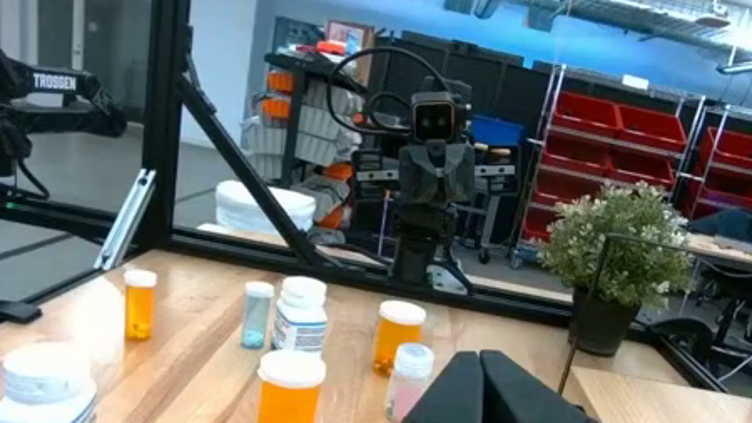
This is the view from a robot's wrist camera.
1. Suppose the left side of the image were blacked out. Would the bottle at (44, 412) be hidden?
yes
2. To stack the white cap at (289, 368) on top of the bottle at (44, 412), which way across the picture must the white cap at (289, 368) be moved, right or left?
left
